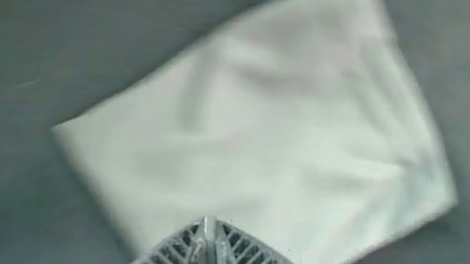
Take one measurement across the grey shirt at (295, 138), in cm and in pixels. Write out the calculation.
Physical size ≈ 22.2 cm
Endpoints: (120, 232), (413, 77)
Apparent size = √((413 − 120)² + (232 − 77)²) = 331 px
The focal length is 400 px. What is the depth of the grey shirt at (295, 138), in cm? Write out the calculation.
Distance = focal length × physical size ÷ apparent size = 400 × 22.2 ÷ 331 = 26.8 cm
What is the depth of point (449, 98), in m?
0.269
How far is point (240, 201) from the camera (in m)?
0.266
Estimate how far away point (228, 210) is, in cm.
26.4
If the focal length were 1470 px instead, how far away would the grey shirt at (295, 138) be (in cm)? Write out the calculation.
Distance = focal length × physical size ÷ apparent size = 1470 × 22.2 ÷ 331 = 98.6 cm
